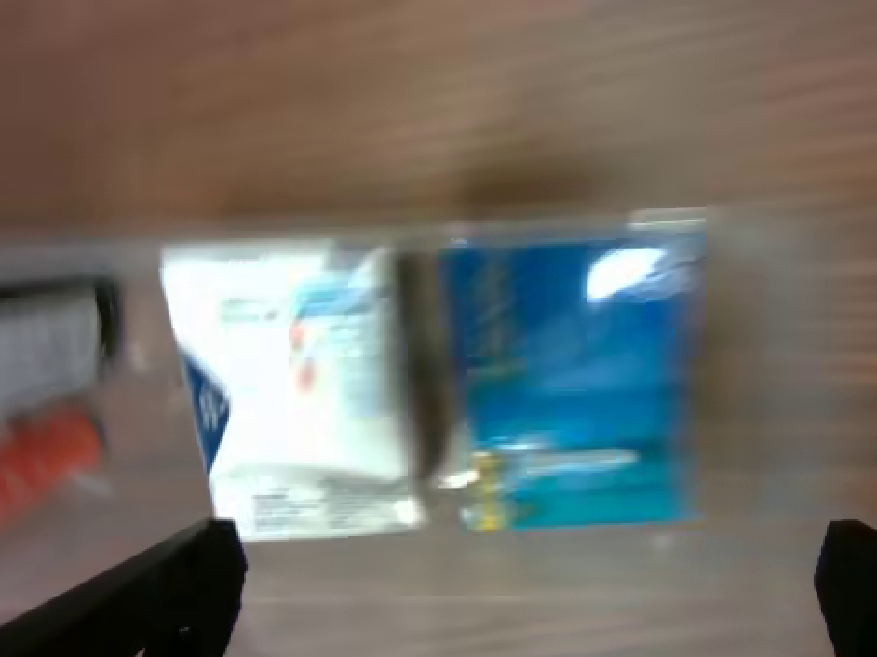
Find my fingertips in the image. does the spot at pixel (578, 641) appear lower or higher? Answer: Lower.
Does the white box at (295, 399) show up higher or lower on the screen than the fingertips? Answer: Higher.
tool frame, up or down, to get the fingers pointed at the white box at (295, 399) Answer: Down.
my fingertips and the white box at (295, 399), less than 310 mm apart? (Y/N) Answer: Y.
